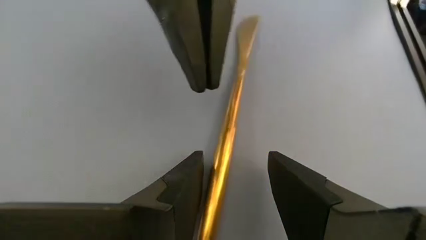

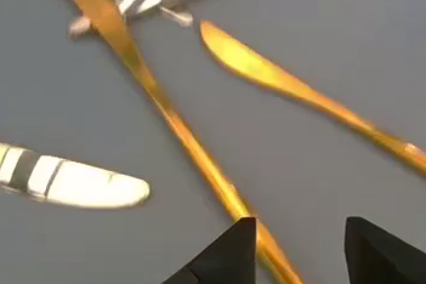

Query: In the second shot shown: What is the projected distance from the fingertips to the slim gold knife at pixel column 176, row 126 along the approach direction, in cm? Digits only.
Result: 6.5
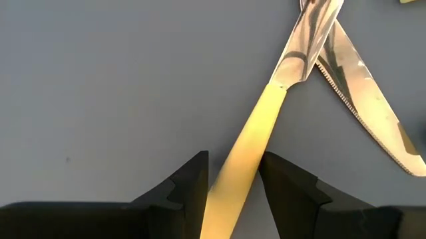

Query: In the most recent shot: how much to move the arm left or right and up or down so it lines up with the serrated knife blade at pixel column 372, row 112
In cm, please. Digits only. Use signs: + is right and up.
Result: (6.2, 2.6)
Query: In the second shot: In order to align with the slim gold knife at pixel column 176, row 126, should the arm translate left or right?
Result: left
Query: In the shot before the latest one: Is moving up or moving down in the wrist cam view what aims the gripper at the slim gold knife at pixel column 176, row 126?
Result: up
